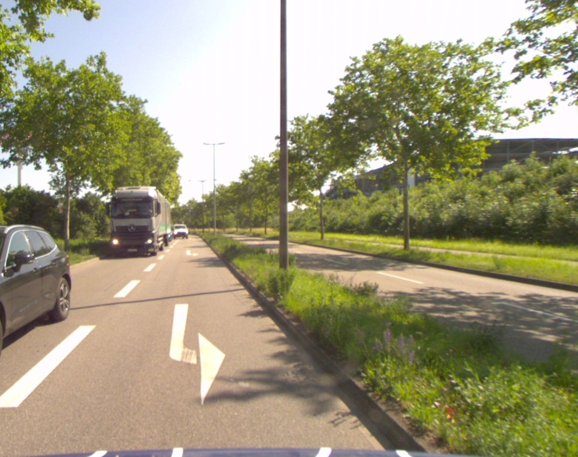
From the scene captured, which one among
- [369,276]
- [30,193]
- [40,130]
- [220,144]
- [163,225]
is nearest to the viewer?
[369,276]

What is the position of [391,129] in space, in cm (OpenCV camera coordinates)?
(487, -513, 2489)

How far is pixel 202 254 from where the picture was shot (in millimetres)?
24406

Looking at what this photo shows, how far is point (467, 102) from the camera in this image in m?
24.1

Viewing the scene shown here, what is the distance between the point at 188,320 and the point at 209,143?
39.4 metres

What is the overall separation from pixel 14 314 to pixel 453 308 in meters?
8.50

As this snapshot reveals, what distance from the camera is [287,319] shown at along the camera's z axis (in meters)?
7.00

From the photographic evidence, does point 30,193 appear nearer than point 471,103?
No

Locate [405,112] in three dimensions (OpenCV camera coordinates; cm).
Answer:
(527, -571, 2380)

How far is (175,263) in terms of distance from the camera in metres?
18.8

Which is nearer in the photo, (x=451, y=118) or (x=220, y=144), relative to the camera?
(x=451, y=118)

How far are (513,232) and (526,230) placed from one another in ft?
3.82

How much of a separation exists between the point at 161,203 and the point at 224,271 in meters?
11.8

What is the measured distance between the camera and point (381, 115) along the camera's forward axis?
23.1 meters

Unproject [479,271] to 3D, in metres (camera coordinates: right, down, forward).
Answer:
(5.97, 1.44, 16.68)

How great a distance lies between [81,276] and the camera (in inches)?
555

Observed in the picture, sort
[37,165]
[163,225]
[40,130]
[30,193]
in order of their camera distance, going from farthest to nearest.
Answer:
[30,193], [163,225], [37,165], [40,130]

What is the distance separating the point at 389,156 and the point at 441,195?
23.7 m

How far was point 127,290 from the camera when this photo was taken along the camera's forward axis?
11.0 metres

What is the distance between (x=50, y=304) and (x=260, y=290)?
15.1ft

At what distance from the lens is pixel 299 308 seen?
7.51 m

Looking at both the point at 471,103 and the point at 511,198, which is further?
the point at 511,198

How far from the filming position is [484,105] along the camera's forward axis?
23.7 meters
